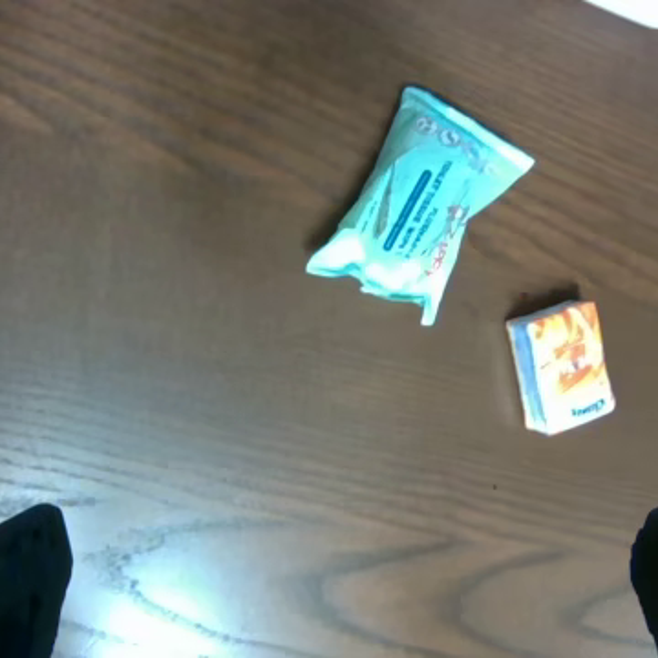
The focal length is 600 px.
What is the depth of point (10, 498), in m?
0.30
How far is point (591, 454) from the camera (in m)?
0.41
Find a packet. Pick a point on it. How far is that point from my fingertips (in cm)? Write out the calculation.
Where the fingertips would meet: at (342, 540), depth ≈ 9.5 cm
Packet: at (450, 165), depth ≈ 32.6 cm
Ahead = object depth − fingertip depth = 32.6 − 9.5 = 23.1 cm
Right of the fingertips ≈ 5.7 cm
Down from the fingertips ≈ -12.4 cm
Straight-line distance = √(ahead² + right² + down²) = √(23.1² + 5.7² + (-12.4)²) = 26.8 cm
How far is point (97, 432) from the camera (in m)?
0.31
